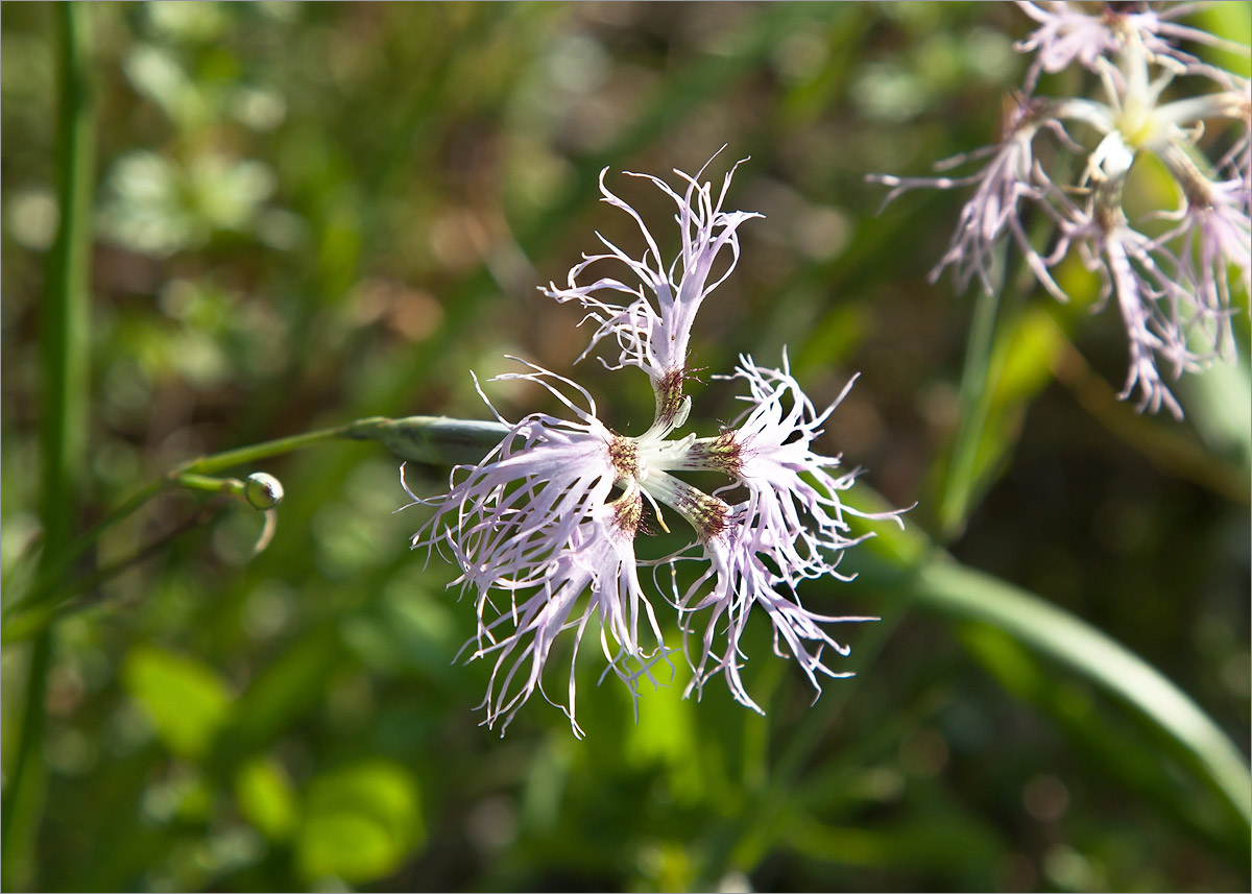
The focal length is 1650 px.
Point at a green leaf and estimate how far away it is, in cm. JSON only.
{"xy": [359, 823], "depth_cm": 18.1}
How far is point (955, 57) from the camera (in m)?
0.221
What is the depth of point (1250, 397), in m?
0.194
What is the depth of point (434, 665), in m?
0.185
